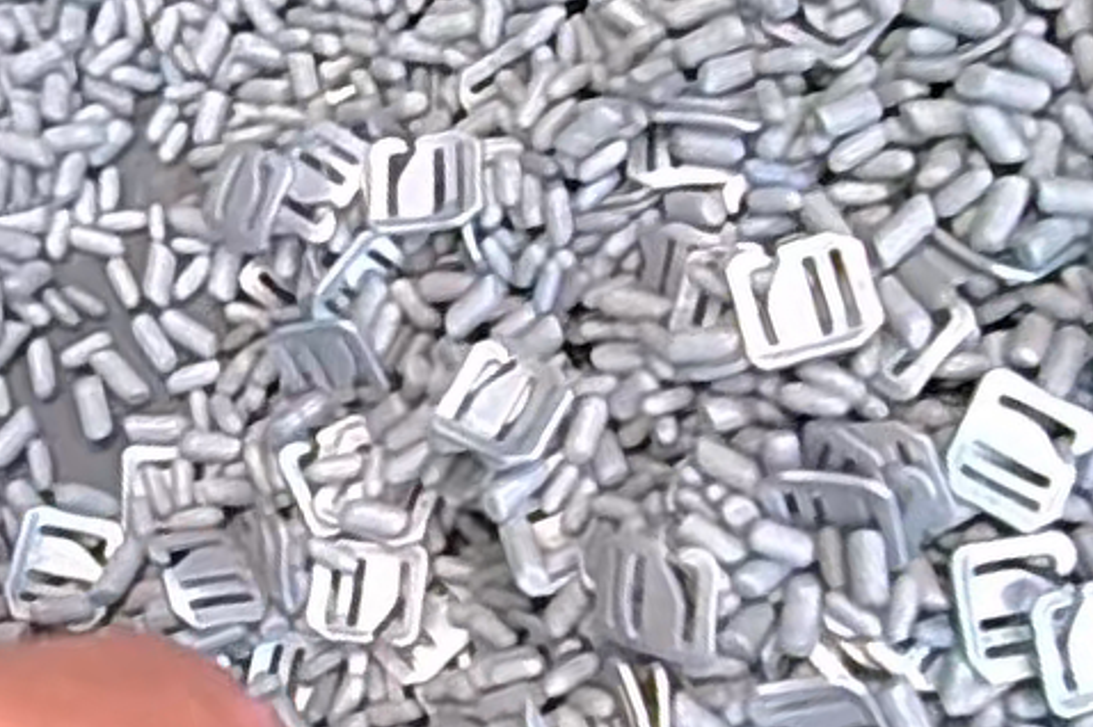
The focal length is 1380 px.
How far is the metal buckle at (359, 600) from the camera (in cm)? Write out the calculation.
Opposite edges: (307, 596), (426, 595)
Real span ≈ 3.6 cm
Apparent span = √((426 − 307)² + (596 − 595)²) = 119 px
Distance = focal length × real span / apparent span = 1380 × 3.6 / 119 = 41.7 cm
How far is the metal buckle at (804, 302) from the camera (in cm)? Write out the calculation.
Opposite edges: (734, 314), (875, 280)
Real span ≈ 3.7 cm
Apparent span = √((875 − 734)² + (314 − 280)²) = 145 px
Distance = focal length × real span / apparent span = 1380 × 3.7 / 145 = 35.2 cm
